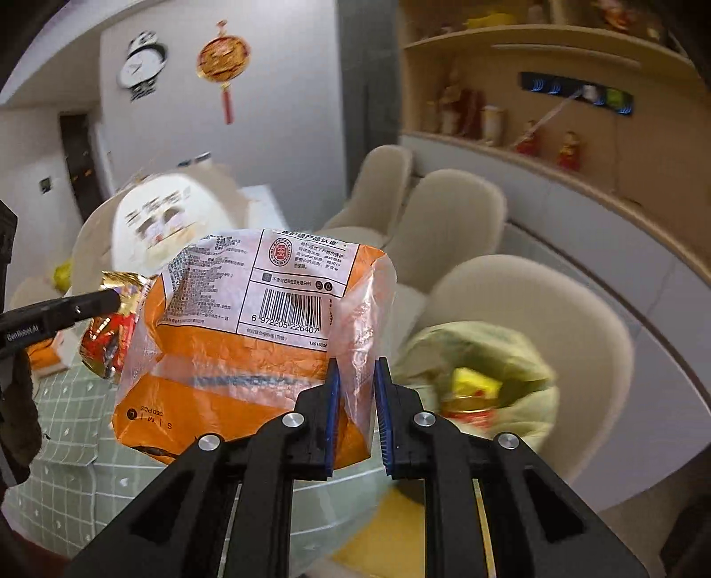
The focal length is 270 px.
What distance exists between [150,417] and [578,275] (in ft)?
2.797

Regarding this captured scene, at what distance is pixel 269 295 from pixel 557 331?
385mm

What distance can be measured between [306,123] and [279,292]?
2.082m

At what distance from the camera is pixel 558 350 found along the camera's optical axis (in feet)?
1.031

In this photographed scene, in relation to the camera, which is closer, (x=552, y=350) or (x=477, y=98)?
(x=552, y=350)

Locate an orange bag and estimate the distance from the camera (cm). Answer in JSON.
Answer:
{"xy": [249, 338], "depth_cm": 11.6}

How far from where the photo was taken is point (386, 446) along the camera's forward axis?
2.74 inches

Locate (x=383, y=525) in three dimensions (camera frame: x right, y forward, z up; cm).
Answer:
(4.6, 35.1, -38.7)

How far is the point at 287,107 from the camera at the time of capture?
5.220ft

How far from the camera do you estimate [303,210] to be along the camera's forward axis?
213.3 cm

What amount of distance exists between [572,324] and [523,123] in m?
0.961

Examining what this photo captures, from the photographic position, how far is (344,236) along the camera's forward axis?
1393mm

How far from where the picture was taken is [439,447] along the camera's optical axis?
0.063 metres

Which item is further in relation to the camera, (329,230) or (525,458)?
(329,230)

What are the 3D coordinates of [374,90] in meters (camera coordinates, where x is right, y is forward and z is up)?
(0.105, 1.231, 1.190)

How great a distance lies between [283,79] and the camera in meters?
1.443

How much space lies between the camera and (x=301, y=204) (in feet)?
6.868

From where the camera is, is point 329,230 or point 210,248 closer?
point 210,248
